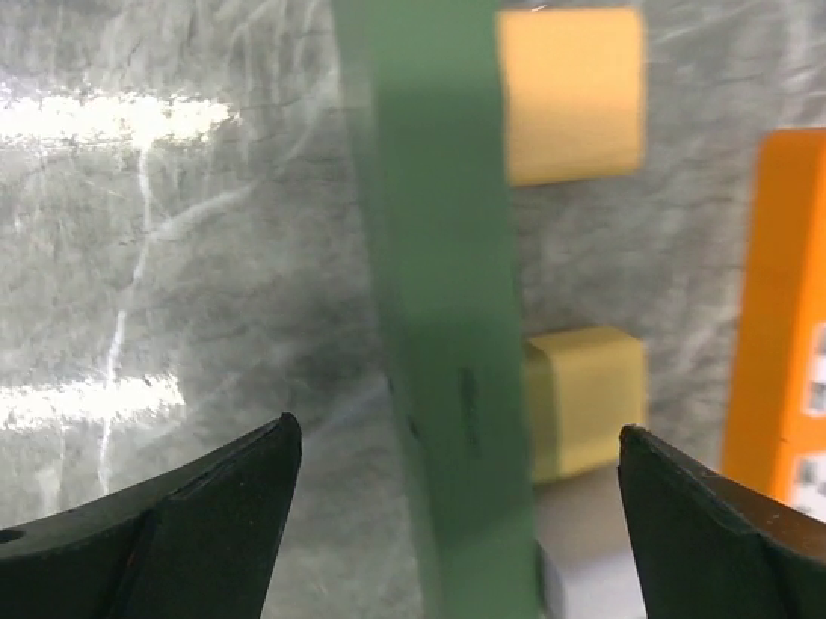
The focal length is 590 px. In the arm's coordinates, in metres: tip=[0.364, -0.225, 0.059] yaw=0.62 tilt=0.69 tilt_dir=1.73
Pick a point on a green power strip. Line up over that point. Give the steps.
Green power strip: pixel (420, 67)
Where the gripper would land: (457, 436)
Offset right in the image ≈ -0.010 m
Offset up in the image ≈ 0.083 m
Image right, in the arm's axes = (cos(yaw), sin(yaw)) = (cos(0.62), sin(0.62)) = (0.814, 0.581)
Image up, in the arm's axes = (-sin(yaw), cos(yaw)) = (-0.581, 0.814)
Move = offset right * image right + offset up * image up = -0.010 * (0.814, 0.581) + 0.083 * (-0.581, 0.814) = (-0.056, 0.062) m
New position = tip + move = (0.364, -0.225) + (-0.056, 0.062) = (0.308, -0.163) m
Distance to move = sqrt((-0.056)^2 + 0.062^2) = 0.084 m
Lined up already (within 0.02 m)? 0.084 >= 0.02, so no
